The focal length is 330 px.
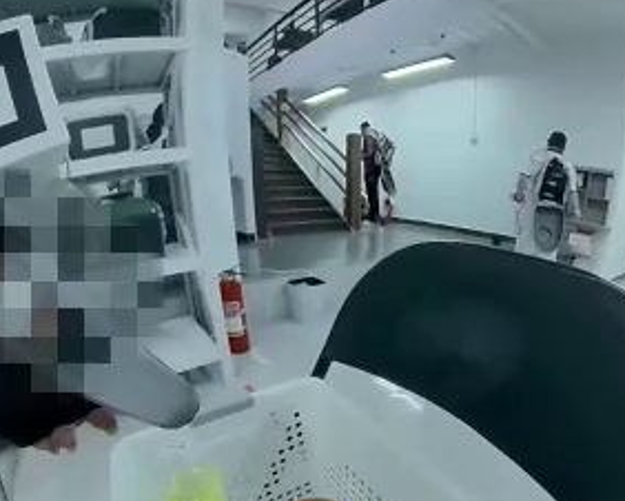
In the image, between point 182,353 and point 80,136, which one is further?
point 182,353

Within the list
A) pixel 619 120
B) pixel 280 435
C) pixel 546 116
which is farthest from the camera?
pixel 546 116

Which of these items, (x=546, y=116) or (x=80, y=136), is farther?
(x=546, y=116)

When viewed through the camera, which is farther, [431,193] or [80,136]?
[431,193]

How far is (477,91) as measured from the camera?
418.6 centimetres

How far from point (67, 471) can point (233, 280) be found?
116.3cm

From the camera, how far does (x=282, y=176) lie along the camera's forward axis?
515.9cm

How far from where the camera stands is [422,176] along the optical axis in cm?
503.4

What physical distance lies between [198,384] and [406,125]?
4922 millimetres

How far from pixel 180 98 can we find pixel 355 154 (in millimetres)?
3136

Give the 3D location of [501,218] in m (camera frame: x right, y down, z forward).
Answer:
(2.324, -0.516, 3.938)

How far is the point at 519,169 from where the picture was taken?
3741 millimetres

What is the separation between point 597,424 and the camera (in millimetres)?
180

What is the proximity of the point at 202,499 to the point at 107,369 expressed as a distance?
231 mm

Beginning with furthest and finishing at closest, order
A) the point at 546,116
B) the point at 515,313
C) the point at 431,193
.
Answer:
the point at 431,193
the point at 546,116
the point at 515,313

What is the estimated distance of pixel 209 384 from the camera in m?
1.486

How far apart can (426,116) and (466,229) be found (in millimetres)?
1802

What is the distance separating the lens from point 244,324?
1.807 meters

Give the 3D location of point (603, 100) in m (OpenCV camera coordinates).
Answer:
(2.901, -1.827, 2.876)

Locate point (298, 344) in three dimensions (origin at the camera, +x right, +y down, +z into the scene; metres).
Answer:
(-0.089, 0.530, 1.875)

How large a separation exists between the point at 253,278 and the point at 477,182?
3422 millimetres

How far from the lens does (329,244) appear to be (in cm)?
397.9

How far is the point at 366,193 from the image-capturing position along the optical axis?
16.666 feet
